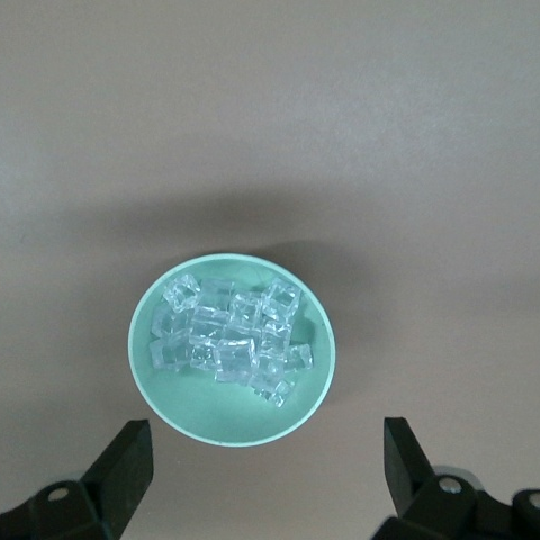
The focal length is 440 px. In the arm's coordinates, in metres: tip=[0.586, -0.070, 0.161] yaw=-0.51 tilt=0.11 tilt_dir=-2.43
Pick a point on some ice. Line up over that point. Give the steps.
Ice: at (182, 291)
Going straight down, the gripper lands at: (286, 313)
Gap right in the picture ≈ -0.069 m
Gap up in the picture ≈ 0.017 m
Picture right, in the arm's axes = (cos(yaw), sin(yaw)) = (cos(-0.51), sin(-0.51)) = (0.873, -0.488)
Picture up, in the arm's axes = (-sin(yaw), cos(yaw)) = (0.488, 0.873)
Move = gap right × picture right + gap up × picture up = -0.069 × (0.873, -0.488) + 0.017 × (0.488, 0.873) = (-0.052, 0.049) m
Target = tip + move = (0.586, -0.070) + (-0.052, 0.049) = (0.534, -0.021) m
Length of the move = √((-0.052)² + 0.049²) = 0.071 m
Lined up to begin with (within 0.02 m)? 0.071 ≥ 0.02, so no
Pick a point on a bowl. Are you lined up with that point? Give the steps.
Bowl: at (217, 413)
Going straight down, the gripper lands at: (286, 313)
Gap right in the picture ≈ -0.049 m
Gap up in the picture ≈ -0.073 m
Picture right, in the arm's axes = (cos(yaw), sin(yaw)) = (cos(-0.51), sin(-0.51)) = (0.873, -0.488)
Picture up, in the arm's axes = (-sin(yaw), cos(yaw)) = (0.488, 0.873)
Move = gap right × picture right + gap up × picture up = -0.049 × (0.873, -0.488) + (-0.073) × (0.488, 0.873) = (-0.078, -0.040) m
Target = tip + move = (0.586, -0.070) + (-0.078, -0.040) = (0.508, -0.110) m
Length of the move = √((-0.078)² + (-0.040)²) = 0.088 m
Lined up (within 0.02 m)? 0.088 ≥ 0.02, so no
